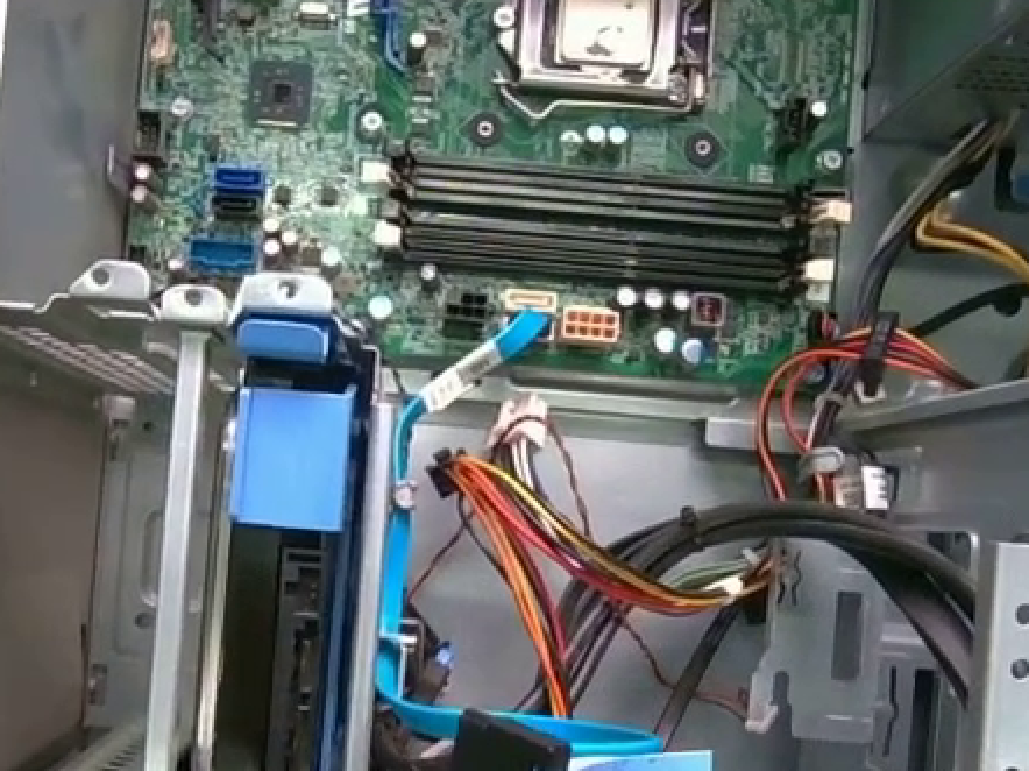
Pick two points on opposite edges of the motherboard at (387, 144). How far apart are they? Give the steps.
Actual span ≈ 24.9 cm
Opposite edges: (137, 136), (846, 161)
Apparent span = √((846 − 137)² + (161 − 136)²) = 709 px
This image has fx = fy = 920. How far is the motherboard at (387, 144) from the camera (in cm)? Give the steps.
Depth = focal length × actual span ÷ apparent span = 920 × 24.9 ÷ 709 = 32.3 cm
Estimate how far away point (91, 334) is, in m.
0.21
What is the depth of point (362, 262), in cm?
32.4
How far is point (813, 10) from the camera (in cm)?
32.3
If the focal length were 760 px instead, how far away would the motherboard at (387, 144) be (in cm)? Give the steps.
Depth = focal length × actual span ÷ apparent span = 760 × 24.9 ÷ 709 = 26.7 cm
